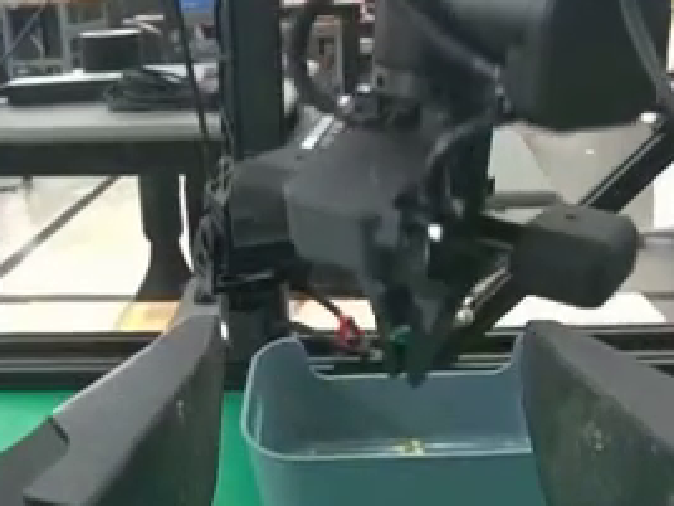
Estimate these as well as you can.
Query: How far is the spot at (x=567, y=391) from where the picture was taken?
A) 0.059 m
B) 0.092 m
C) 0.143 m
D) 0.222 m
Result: B) 0.092 m
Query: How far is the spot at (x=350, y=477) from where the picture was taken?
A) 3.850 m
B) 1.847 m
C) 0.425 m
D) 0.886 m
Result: C) 0.425 m
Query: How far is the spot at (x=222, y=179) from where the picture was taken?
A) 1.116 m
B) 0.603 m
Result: B) 0.603 m
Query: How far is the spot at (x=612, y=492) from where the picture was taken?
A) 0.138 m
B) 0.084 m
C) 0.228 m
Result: B) 0.084 m
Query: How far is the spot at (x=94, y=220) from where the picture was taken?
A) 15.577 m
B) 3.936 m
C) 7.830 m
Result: B) 3.936 m
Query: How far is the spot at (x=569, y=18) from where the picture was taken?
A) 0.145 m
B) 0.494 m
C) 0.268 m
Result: C) 0.268 m
